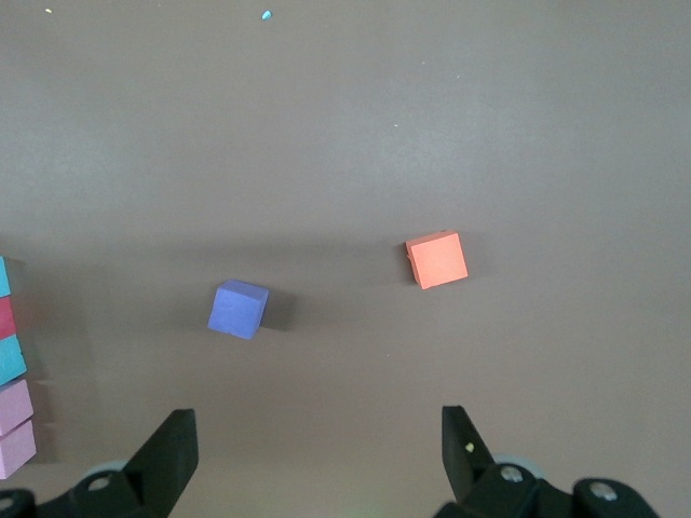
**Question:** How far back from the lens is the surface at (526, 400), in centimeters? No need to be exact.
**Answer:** 62 cm

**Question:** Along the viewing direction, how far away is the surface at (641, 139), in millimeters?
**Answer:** 557 mm

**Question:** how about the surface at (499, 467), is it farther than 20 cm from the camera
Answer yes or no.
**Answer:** no

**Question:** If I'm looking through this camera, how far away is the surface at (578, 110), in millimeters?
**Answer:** 553 mm

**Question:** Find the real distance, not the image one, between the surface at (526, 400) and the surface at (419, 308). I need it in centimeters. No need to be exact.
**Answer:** 22 cm

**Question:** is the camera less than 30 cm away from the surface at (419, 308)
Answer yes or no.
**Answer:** no

